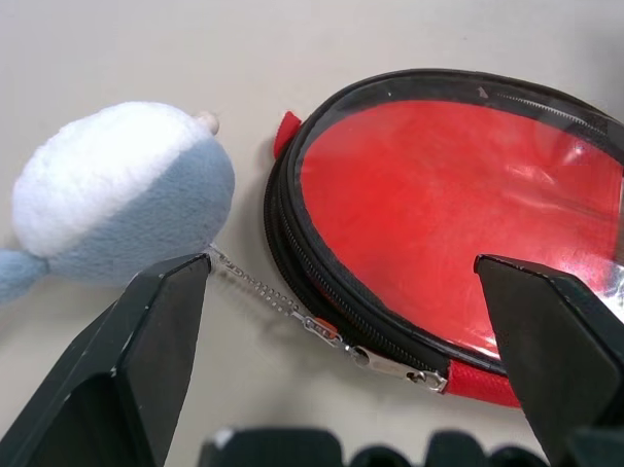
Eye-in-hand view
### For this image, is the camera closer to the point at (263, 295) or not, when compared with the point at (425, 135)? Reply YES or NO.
YES

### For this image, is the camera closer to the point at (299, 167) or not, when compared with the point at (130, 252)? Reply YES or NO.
NO

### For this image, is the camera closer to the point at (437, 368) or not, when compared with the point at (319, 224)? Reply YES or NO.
YES

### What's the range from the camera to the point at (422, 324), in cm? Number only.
14.5

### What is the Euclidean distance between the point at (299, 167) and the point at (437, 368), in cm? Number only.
9.9

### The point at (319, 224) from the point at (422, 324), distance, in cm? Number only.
5.6

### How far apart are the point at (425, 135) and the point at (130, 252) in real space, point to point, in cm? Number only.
15.4

